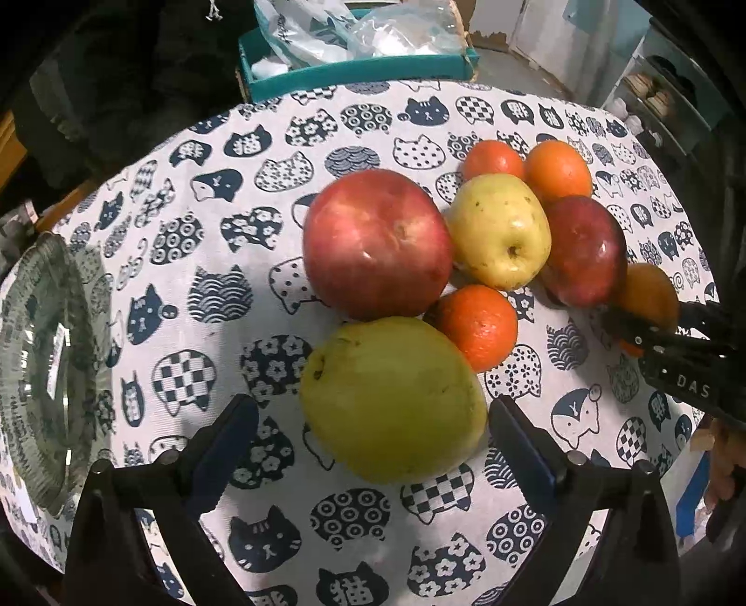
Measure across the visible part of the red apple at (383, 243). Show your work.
Physical size ~ 6.5 cm
Edge pixels: (302, 251), (449, 237)
Size in the image = sqrt((449 - 302)**2 + (251 - 237)**2) = 148 px
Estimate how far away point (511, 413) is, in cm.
9.0
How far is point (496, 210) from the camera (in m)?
0.11
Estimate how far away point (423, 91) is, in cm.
19.7
